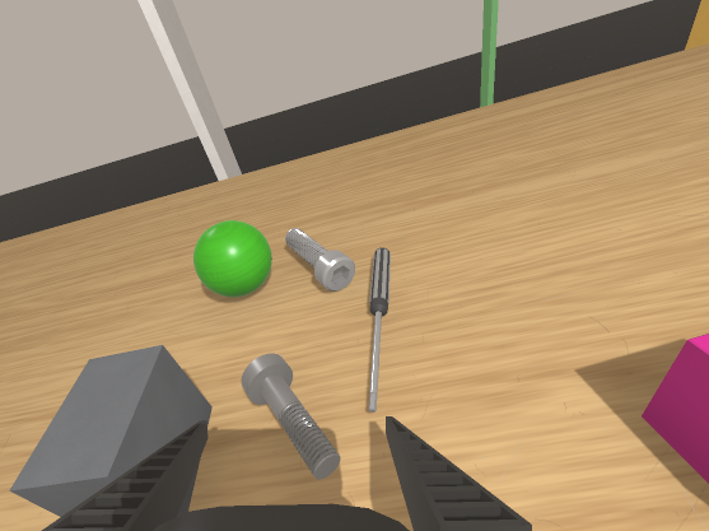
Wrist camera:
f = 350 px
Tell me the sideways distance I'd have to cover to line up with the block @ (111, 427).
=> Left: 8.3 cm
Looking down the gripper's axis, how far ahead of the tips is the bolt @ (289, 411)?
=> 2.3 cm
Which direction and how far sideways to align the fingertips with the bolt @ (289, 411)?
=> Left: 0.5 cm
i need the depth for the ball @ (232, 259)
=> 27.1 cm
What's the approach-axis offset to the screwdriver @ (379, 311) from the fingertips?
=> 8.6 cm
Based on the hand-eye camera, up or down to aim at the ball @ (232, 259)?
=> Up
